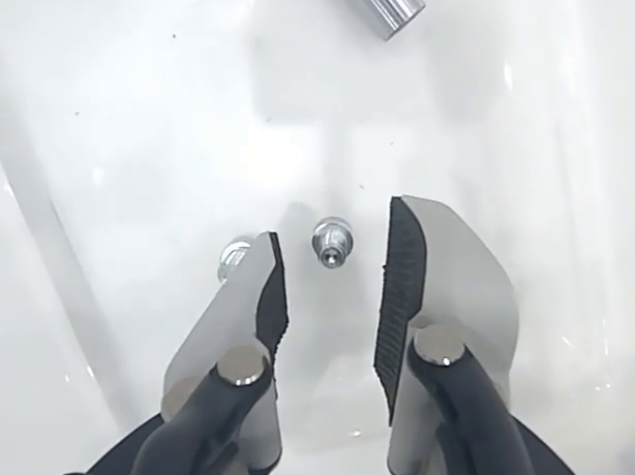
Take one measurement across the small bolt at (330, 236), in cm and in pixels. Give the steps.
Actual size ≈ 1.6 cm
Endpoints: (325, 219), (340, 266)
Apparent size = √((340 − 325)² + (266 − 219)²) = 49 px
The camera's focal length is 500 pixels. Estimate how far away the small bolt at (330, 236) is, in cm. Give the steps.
Depth = focal length × actual size ÷ apparent size = 500 × 1.6 ÷ 49 = 16.3 cm
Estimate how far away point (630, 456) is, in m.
0.176
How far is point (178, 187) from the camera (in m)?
0.156
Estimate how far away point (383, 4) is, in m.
0.137
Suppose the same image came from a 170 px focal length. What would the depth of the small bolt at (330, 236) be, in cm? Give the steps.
Depth = focal length × actual size ÷ apparent size = 170 × 1.6 ÷ 49 = 5.6 cm
